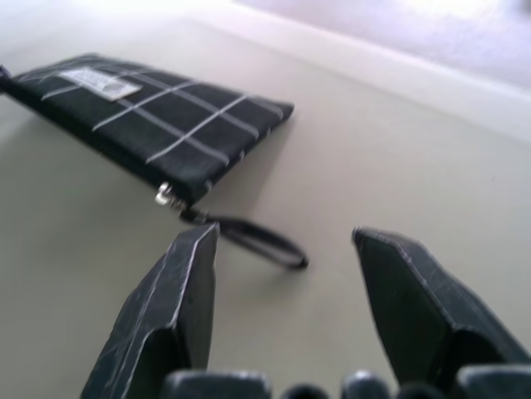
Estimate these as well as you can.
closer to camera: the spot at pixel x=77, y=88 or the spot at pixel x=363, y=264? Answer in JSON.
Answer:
{"value": "spot at pixel x=363, y=264"}
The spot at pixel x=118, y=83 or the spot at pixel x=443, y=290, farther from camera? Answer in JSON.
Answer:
{"value": "spot at pixel x=118, y=83"}
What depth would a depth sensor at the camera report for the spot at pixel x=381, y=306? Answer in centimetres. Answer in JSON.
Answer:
{"value_cm": 8.0}
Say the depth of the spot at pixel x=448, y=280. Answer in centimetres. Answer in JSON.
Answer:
{"value_cm": 6.5}
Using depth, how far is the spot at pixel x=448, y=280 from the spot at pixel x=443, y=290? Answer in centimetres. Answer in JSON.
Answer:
{"value_cm": 0.4}
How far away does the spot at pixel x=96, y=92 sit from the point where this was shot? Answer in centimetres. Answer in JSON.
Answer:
{"value_cm": 21.6}
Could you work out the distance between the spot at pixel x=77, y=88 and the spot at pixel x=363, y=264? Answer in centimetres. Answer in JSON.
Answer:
{"value_cm": 21.9}
